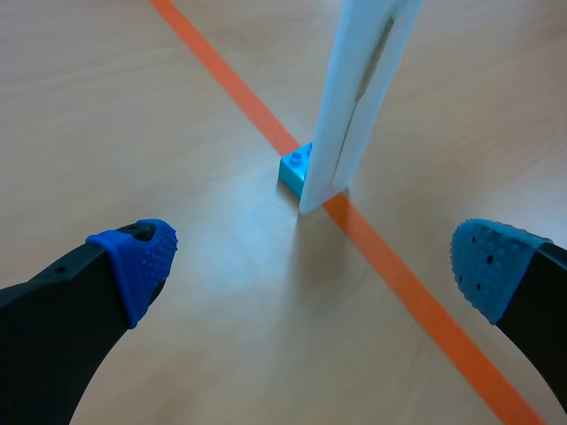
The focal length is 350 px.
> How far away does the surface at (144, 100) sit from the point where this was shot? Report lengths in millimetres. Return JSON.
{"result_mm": 267}
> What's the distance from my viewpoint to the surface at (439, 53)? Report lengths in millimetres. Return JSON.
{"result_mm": 344}
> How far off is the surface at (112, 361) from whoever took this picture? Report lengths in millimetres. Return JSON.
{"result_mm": 177}
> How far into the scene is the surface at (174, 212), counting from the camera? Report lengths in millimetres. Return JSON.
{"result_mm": 223}
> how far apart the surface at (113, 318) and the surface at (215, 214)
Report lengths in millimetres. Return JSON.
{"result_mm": 141}
